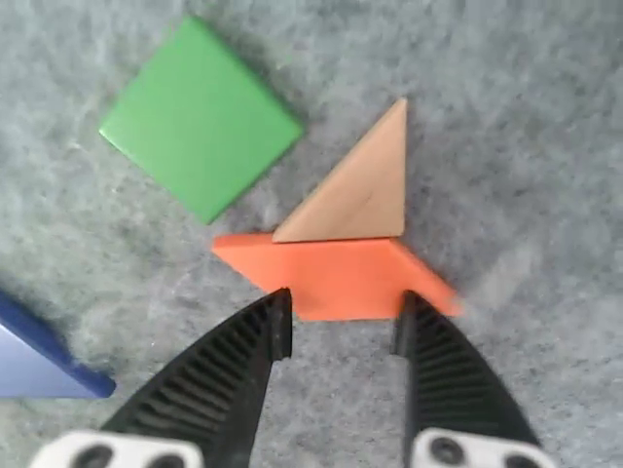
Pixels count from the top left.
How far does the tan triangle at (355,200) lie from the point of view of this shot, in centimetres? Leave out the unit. 12.1
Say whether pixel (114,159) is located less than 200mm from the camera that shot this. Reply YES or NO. YES
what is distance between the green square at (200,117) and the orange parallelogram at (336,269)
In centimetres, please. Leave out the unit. 5.6
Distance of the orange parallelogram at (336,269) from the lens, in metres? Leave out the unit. 0.130
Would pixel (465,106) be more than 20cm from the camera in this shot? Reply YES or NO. NO
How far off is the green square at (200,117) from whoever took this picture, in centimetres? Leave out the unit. 11.2
